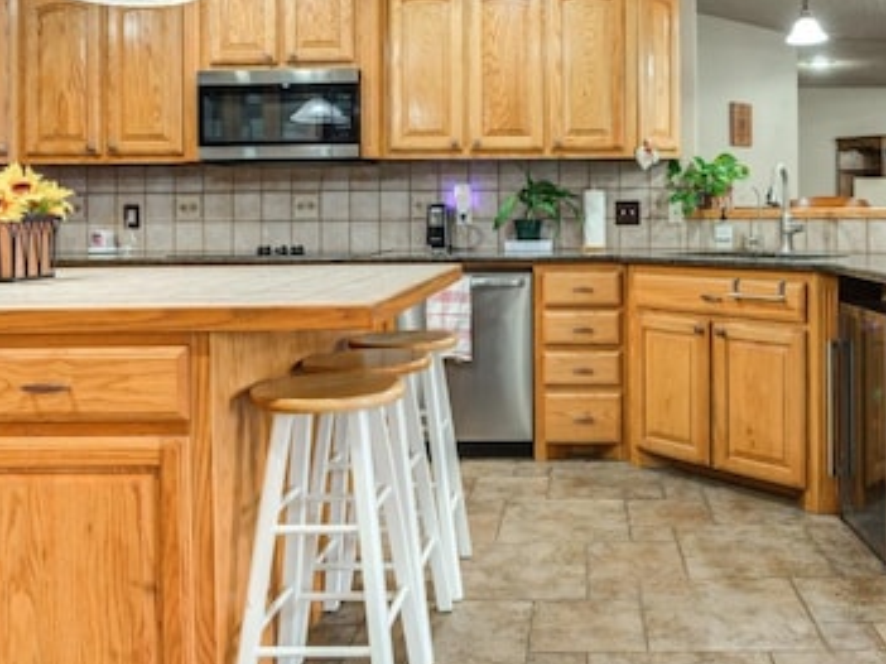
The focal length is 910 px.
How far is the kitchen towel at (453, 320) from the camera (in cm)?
384.6
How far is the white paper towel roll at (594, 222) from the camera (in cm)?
439.1
